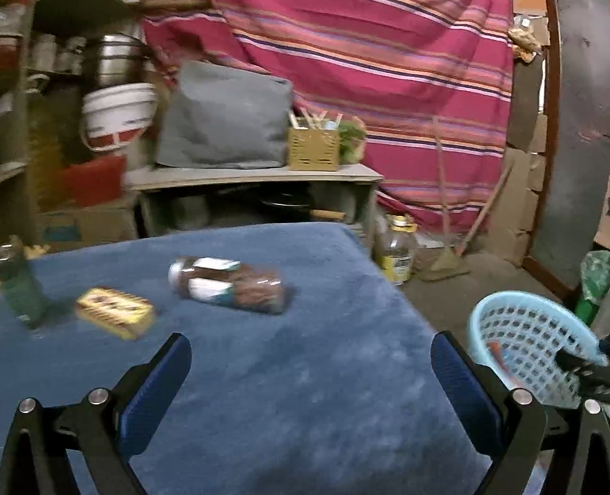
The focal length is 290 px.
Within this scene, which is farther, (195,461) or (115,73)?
(115,73)

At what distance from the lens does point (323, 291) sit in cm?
39.6

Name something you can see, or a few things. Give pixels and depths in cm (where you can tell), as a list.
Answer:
- yellow box (114, 314): 30.9 cm
- green packet (21, 292)
- brown bottle (234, 285): 34.8 cm
- blue-covered counter (309, 425): 21.8 cm

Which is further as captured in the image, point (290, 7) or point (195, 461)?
point (290, 7)

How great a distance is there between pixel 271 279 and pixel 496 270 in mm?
1604

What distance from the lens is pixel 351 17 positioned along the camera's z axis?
3.115ft

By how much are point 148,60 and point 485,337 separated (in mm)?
1396

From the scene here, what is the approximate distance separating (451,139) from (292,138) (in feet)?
3.134

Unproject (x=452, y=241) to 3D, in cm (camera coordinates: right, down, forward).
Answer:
(83.4, -3.6, 152.1)

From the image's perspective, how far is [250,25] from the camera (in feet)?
3.065

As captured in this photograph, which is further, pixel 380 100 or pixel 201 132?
pixel 380 100

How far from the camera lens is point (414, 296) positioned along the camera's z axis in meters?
1.256

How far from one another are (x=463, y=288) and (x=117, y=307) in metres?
1.438

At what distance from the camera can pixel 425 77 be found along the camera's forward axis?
1142mm

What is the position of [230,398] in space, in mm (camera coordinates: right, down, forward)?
(-70, 141, 242)

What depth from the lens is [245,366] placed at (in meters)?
0.280

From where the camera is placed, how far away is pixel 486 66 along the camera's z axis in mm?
1136

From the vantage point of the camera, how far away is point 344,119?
1.185 m
